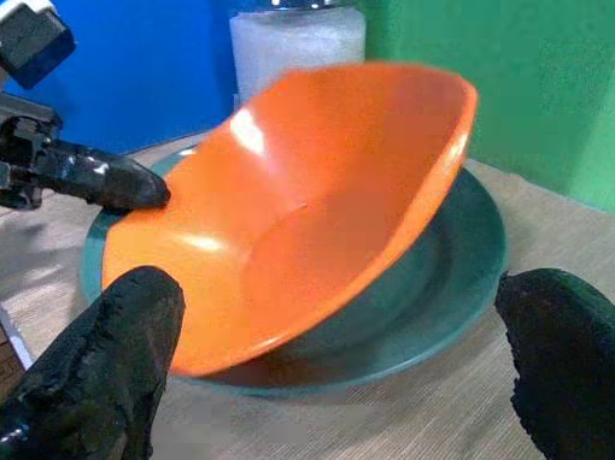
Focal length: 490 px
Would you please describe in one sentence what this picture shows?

A robot gripper is near a tilted orange bowl over a dark green plate on a light wooden-looking surface, with a container of white material and blue and green panels behind.

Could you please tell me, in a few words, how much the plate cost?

Can't tell from the photo.

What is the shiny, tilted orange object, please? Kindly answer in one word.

Bowl

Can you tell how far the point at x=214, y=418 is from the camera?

roughly 214 mm

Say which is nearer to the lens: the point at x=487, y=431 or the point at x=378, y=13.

the point at x=487, y=431

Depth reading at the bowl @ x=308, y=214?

roughly 301 mm

